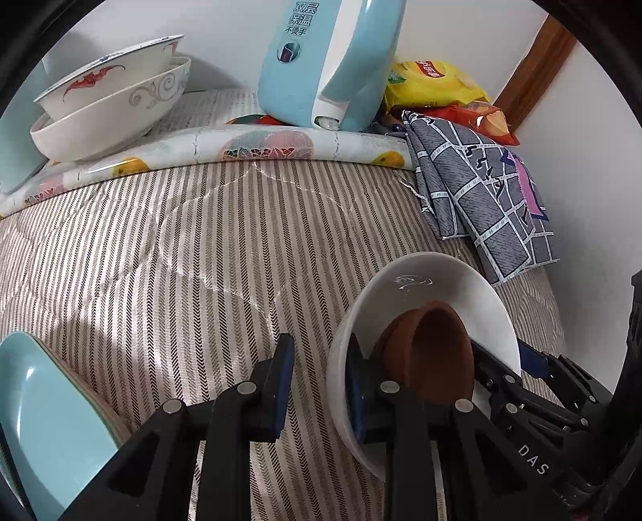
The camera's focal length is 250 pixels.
Is it the surface at column 278, row 211 or the surface at column 210, row 122 that's closer to the camera?
=> The surface at column 278, row 211
Is the surface at column 400, row 78 more remote from the camera than the surface at column 181, row 176?
=> Yes
How much distance separates the camera from the surface at column 330, row 116?
=> 20.0cm
If I'm looking through this camera, how far away is the surface at column 307, row 121?
=> 20.8cm
From the camera, how far is the surface at column 352, row 218?
=> 19.7cm
